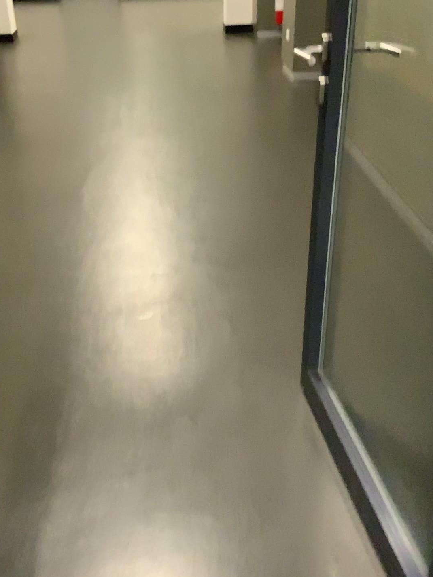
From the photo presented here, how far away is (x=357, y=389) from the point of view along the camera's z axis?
209 cm

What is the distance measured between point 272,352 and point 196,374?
28 centimetres

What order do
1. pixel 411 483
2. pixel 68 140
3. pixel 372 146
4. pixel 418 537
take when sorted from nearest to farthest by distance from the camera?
pixel 418 537, pixel 411 483, pixel 372 146, pixel 68 140

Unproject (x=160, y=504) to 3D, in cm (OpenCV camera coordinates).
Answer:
(-15, 56, 172)

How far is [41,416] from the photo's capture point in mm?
2002

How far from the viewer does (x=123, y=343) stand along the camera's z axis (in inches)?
91.6

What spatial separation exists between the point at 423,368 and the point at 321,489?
1.87 ft

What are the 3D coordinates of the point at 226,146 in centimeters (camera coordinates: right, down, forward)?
(7, -91, 410)

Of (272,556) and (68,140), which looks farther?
(68,140)

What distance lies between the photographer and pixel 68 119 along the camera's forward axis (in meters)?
4.66

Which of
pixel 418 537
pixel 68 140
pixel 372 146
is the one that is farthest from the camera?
pixel 68 140

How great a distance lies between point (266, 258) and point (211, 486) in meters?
1.27

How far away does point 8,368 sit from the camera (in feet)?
7.25

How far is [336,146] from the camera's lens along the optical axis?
5.45ft

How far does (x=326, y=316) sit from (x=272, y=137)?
8.53 feet

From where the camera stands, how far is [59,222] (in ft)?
10.4

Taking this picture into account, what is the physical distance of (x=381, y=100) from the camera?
3.22 m

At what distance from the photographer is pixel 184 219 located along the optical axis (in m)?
3.20

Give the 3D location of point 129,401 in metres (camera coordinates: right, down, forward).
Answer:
(-0.27, 0.35, 2.06)

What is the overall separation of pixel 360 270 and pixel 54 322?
1.17 metres

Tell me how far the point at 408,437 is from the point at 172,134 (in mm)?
2940

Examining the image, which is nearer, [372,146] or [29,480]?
[29,480]
